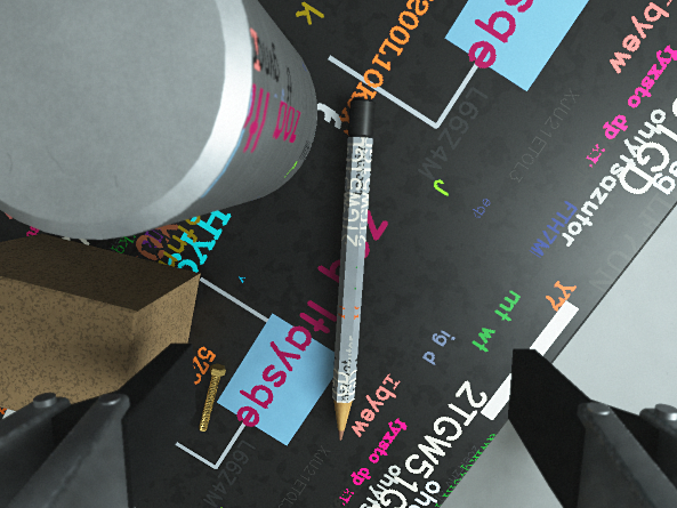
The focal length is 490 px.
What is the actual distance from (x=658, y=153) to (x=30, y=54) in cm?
21.0

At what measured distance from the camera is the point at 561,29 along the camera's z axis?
18.9 centimetres

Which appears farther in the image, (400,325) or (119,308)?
(400,325)

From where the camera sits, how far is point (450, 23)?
192 mm

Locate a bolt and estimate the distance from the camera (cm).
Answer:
[211,394], 22.5 cm

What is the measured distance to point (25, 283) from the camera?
165mm

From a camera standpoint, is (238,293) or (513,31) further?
(238,293)

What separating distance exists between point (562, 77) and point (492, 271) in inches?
3.19

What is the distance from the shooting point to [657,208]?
0.650 ft

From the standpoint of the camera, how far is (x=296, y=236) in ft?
0.70

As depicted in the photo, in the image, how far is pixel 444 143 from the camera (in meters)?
0.20

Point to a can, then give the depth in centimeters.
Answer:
[133, 102], 9.9 centimeters

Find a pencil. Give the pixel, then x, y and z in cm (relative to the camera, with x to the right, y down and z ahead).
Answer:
[352, 256], at (0.6, 0.1, 20.3)

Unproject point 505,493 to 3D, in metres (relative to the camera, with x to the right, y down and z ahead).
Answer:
(0.303, 0.436, 0.900)

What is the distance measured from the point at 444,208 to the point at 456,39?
0.217 ft

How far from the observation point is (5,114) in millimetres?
101

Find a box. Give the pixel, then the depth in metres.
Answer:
[71, 319], 0.165 metres

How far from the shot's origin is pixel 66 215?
0.342 ft

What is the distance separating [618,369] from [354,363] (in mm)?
796

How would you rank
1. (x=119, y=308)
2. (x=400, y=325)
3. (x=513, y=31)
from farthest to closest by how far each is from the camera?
1. (x=400, y=325)
2. (x=513, y=31)
3. (x=119, y=308)

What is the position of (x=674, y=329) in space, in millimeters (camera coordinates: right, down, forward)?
(557, 125, 819)
